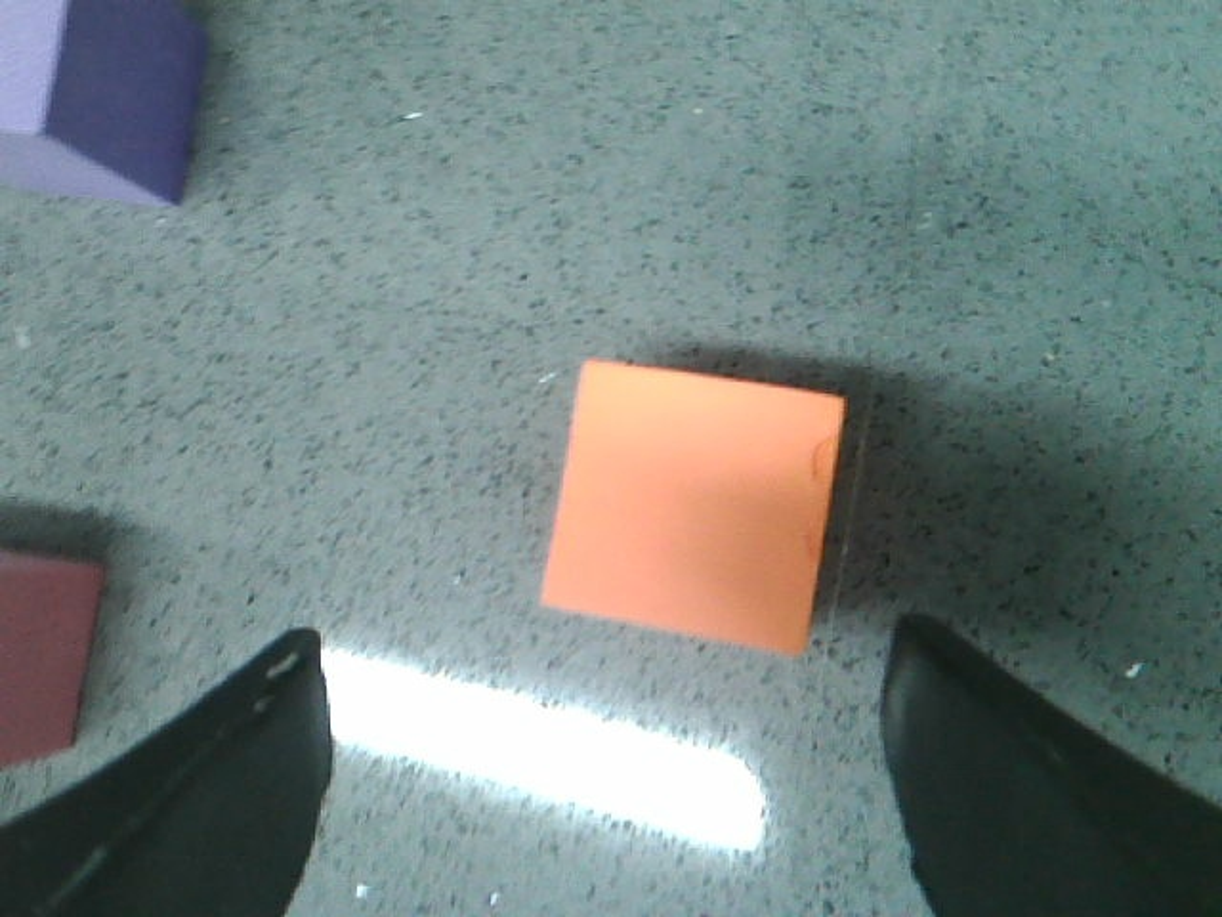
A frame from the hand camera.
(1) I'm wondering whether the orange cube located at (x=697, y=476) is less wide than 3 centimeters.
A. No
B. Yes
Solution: A
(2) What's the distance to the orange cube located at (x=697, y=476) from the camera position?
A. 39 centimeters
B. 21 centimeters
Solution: B
